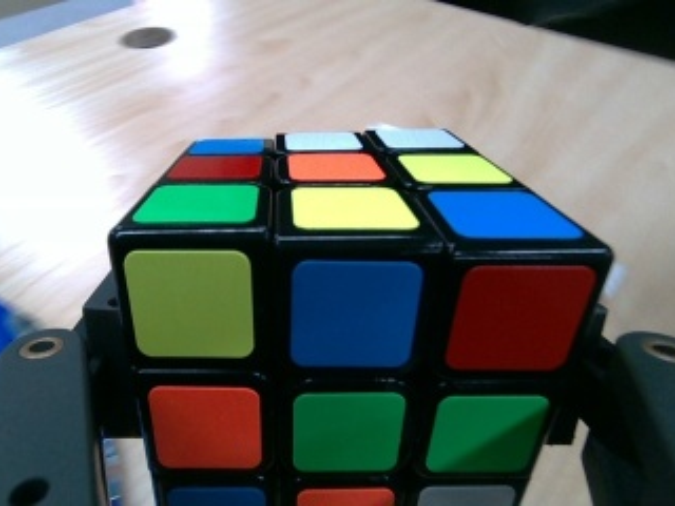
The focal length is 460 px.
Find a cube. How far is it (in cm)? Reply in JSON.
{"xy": [353, 306], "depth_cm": 6.1}
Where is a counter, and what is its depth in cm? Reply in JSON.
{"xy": [36, 127], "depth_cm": 31.6}
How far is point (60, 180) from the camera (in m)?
0.275
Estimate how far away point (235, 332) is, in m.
0.063
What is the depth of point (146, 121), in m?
0.319
